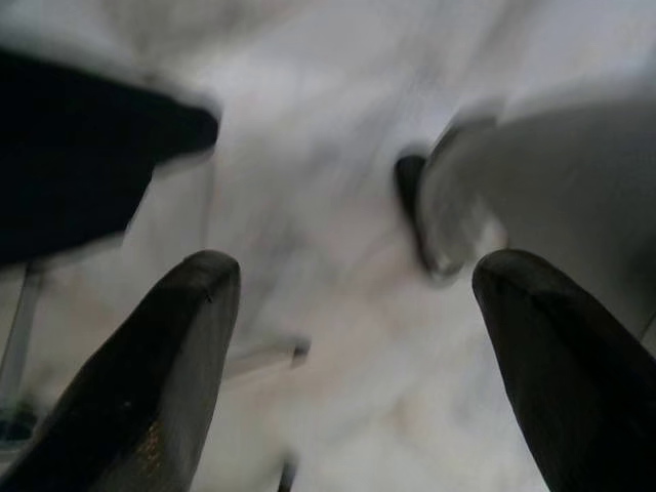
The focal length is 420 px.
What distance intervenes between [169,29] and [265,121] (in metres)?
0.20

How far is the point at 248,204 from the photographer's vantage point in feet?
2.12

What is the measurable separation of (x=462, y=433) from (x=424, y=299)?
24.3 centimetres

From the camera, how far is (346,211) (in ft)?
2.06

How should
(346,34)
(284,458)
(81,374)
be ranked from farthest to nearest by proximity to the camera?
(284,458), (346,34), (81,374)

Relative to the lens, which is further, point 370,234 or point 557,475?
point 370,234

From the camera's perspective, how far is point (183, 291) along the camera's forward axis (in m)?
0.07

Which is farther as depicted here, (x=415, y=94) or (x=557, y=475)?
(x=415, y=94)

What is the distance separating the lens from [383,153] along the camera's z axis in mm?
603

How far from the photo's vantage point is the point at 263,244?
655 millimetres

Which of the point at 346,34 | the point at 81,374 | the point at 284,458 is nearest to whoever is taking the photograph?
the point at 81,374

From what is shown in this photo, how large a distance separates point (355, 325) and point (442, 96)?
1.199ft

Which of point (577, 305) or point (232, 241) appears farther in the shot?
point (232, 241)

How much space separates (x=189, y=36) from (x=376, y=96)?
0.29 meters

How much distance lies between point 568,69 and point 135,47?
2.037ft

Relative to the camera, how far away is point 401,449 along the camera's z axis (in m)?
0.71

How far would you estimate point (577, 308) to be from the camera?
0.07 m

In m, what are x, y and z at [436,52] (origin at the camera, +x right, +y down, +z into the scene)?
(0.145, -0.261, 0.570)

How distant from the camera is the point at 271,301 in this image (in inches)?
26.52

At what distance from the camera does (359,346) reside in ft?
2.20

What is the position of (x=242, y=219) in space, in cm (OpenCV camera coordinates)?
(-13.8, -3.6, 65.2)

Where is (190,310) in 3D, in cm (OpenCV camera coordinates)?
(-2.3, 1.1, 6.9)

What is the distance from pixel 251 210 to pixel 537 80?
44.6 cm
